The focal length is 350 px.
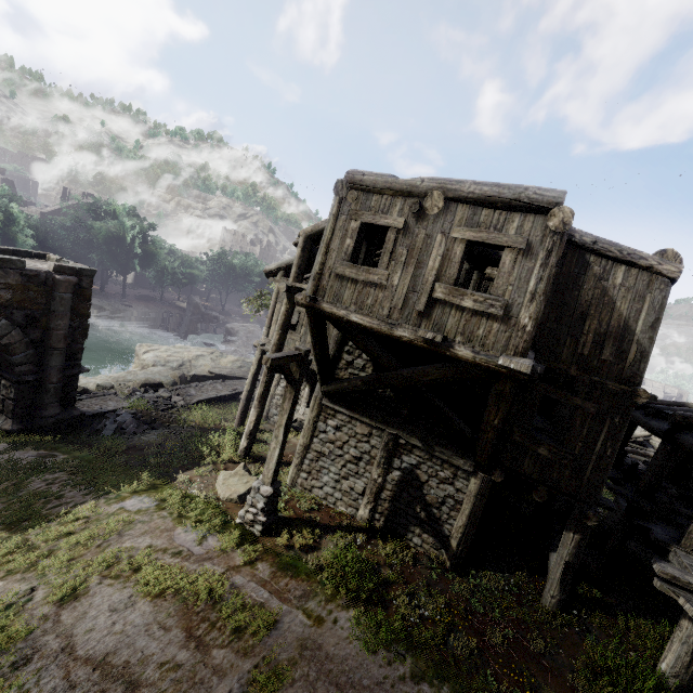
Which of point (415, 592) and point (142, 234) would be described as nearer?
point (415, 592)

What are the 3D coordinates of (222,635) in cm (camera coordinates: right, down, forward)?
(-207, 481, 578)

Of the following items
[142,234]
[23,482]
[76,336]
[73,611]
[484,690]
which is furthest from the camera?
[142,234]

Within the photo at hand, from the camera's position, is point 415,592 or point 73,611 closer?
point 73,611

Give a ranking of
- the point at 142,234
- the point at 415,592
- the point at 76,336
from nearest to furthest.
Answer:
the point at 415,592 → the point at 76,336 → the point at 142,234

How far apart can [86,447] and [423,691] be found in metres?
12.1

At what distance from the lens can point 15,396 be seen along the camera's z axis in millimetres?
11281

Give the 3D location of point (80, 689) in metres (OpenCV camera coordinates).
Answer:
(-3.58, 4.61, 4.66)

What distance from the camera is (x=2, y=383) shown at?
37.3 feet

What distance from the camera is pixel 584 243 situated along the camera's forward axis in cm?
775

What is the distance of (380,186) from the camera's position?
741 centimetres

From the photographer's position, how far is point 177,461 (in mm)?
11453

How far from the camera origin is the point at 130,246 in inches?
1815

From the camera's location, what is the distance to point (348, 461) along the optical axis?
33.3 ft

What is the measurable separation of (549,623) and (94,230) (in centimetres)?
5524

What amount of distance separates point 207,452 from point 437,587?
7.98 metres

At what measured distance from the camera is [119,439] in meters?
12.9

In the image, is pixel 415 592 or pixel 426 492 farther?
pixel 426 492

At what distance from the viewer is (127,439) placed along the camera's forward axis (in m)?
13.0

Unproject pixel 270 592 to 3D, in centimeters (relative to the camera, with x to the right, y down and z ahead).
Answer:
(-148, 478, 673)

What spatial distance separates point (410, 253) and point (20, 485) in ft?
35.1

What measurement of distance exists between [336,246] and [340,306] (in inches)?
56.3

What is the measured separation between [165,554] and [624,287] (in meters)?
11.2
